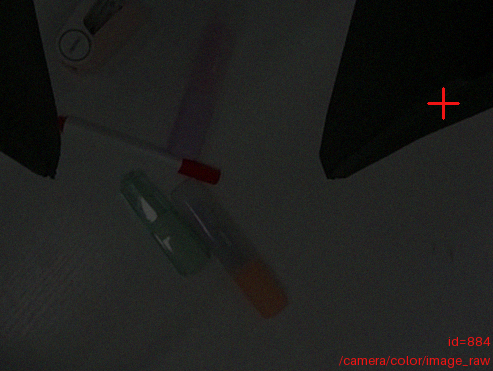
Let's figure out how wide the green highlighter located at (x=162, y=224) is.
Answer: The green highlighter located at (x=162, y=224): about 2.4 cm.
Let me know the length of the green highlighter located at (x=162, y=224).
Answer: Approximately 8.6 cm.
